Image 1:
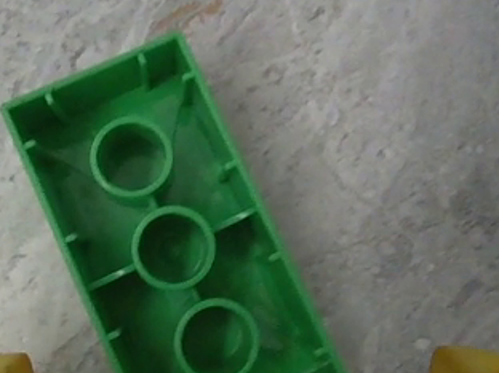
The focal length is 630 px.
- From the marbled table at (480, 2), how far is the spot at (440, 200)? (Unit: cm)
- 4.4 cm
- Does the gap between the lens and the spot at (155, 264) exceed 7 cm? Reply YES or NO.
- YES
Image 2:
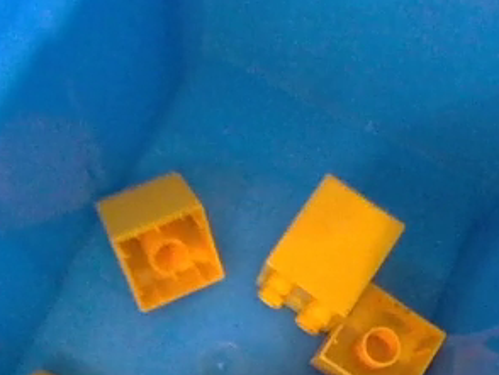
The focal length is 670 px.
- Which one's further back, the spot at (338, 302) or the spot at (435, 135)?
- the spot at (435, 135)
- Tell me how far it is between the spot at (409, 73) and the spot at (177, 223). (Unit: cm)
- 9.2 cm
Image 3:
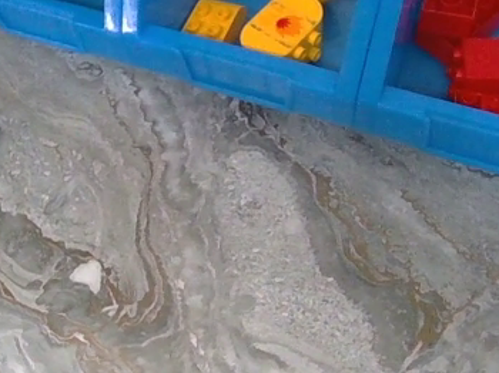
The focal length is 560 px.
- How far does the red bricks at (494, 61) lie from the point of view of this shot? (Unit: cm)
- 33.6 cm
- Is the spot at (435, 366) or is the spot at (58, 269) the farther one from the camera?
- the spot at (58, 269)
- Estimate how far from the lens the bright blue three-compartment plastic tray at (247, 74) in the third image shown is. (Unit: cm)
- 33.5 cm
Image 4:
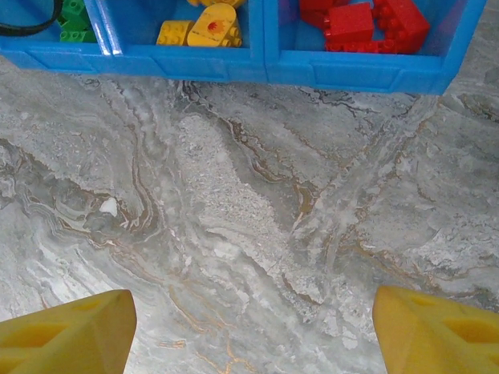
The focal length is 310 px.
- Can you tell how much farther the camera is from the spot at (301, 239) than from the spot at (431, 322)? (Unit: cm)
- 20.6 cm
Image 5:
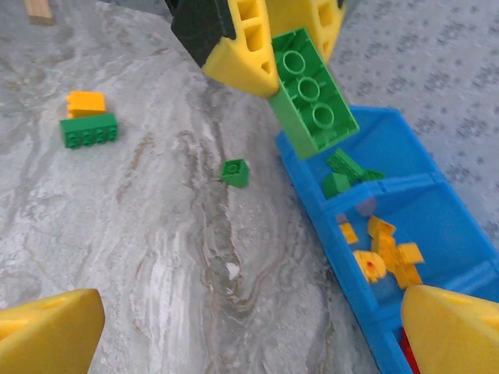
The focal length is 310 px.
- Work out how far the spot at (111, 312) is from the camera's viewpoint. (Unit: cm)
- 30.8 cm
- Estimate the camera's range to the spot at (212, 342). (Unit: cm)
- 33.3 cm
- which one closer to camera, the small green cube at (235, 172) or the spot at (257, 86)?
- the spot at (257, 86)
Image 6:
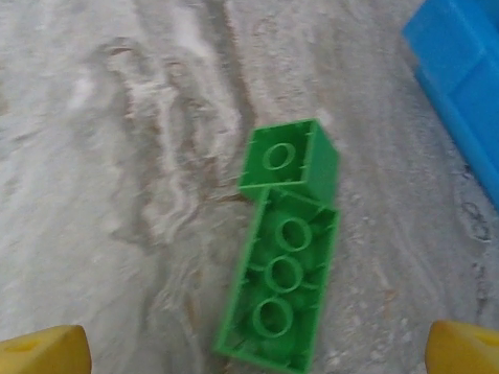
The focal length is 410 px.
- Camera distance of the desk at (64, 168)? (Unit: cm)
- 16.6 cm
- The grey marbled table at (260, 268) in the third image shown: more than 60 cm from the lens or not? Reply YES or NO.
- NO
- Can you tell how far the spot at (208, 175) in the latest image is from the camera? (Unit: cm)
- 18.1 cm
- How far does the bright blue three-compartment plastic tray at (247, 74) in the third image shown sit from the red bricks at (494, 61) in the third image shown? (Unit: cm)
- 15.0 cm
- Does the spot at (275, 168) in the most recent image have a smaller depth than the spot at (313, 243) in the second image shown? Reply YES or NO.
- YES
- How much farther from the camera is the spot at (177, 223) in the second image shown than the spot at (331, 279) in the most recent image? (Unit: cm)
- 5.1 cm
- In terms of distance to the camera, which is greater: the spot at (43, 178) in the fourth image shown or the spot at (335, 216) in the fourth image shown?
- the spot at (43, 178) in the fourth image shown
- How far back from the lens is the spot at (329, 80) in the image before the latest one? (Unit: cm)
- 16.4 cm
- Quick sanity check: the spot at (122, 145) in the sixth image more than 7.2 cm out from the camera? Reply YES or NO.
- YES
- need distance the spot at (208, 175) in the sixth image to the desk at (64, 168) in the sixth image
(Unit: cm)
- 5.9 cm
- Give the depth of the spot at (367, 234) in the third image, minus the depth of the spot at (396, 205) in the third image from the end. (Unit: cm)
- 6.1 cm
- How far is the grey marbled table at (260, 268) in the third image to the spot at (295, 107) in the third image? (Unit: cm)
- 10.0 cm
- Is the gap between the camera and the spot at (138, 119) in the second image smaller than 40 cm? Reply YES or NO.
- YES
